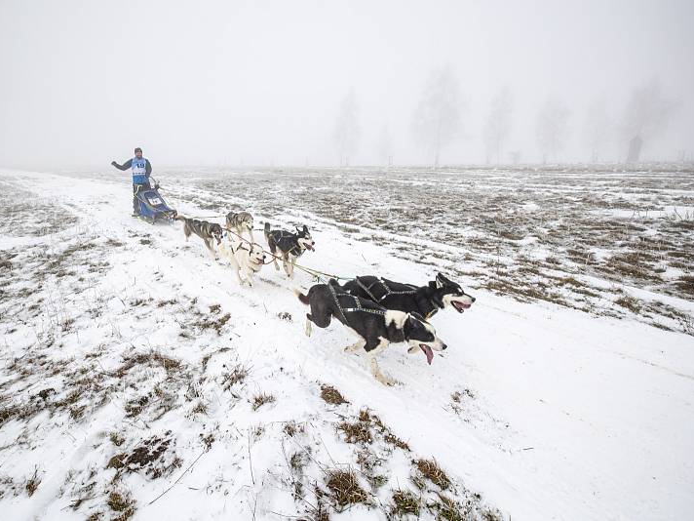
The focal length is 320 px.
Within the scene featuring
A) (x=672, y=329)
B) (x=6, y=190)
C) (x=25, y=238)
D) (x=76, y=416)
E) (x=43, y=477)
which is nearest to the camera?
(x=43, y=477)

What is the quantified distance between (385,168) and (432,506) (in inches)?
1742

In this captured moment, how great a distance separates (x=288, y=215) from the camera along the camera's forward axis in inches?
540

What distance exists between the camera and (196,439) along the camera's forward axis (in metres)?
3.35

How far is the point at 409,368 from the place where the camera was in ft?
15.7

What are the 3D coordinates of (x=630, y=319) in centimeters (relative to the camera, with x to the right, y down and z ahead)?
(501, 105, 571)

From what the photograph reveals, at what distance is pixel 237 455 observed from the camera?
3197 millimetres

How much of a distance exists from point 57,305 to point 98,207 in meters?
11.6

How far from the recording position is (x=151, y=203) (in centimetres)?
1149

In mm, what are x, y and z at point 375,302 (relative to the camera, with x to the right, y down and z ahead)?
(441, 662, 4933)

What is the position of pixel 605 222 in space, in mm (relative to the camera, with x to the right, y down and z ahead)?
(9070, -1317, 11292)

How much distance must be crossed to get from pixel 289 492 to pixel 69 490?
2049mm

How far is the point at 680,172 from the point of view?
886 inches

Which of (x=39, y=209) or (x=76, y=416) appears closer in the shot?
(x=76, y=416)

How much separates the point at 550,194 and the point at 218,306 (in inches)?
704

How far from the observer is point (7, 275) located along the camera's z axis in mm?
7059

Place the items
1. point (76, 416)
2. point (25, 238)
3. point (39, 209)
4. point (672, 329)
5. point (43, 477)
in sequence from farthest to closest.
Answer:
1. point (39, 209)
2. point (25, 238)
3. point (672, 329)
4. point (76, 416)
5. point (43, 477)

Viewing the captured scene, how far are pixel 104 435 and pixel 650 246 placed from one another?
12470 millimetres

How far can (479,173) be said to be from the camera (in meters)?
30.7

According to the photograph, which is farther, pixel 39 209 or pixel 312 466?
pixel 39 209

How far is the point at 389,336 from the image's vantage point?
4378 mm

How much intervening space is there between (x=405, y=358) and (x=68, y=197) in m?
21.7

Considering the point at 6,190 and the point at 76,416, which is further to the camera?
the point at 6,190
